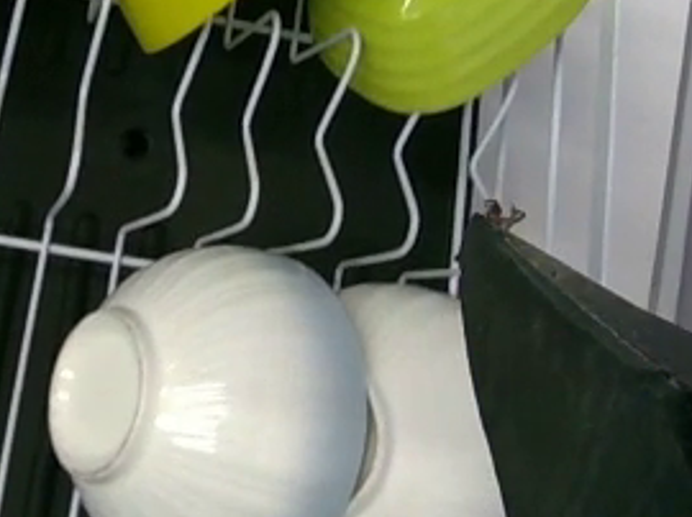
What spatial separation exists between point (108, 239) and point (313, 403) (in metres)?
0.130

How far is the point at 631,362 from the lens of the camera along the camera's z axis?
0.320 feet

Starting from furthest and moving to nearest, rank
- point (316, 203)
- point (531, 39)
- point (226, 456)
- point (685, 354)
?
1. point (316, 203)
2. point (531, 39)
3. point (226, 456)
4. point (685, 354)

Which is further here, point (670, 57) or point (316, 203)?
point (670, 57)

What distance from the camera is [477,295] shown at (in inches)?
5.68

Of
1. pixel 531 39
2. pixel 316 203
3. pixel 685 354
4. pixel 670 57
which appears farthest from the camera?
pixel 670 57

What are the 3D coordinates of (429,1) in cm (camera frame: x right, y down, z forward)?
(3.0, -9.3, 36.1)

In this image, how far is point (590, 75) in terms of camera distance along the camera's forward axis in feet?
1.714

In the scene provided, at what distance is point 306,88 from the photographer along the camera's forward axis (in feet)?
1.450

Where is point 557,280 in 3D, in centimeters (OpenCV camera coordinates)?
(2.4, 0.2, 12.2)

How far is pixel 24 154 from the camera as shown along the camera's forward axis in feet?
1.322

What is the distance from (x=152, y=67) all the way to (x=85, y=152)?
48mm

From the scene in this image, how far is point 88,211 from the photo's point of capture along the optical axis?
1.331 feet

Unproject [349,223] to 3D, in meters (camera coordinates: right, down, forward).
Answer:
(0.001, -0.016, 0.444)

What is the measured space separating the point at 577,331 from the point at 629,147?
0.441 m

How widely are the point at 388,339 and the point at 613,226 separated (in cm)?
21.0

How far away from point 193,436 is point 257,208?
14.1 centimetres

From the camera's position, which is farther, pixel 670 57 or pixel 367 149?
pixel 670 57

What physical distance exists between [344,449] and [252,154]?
14.9 cm

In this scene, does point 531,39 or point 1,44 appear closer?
point 531,39

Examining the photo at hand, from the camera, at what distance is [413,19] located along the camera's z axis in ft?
1.189

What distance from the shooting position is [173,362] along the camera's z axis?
1.035 ft

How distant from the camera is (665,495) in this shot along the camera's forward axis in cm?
9.0
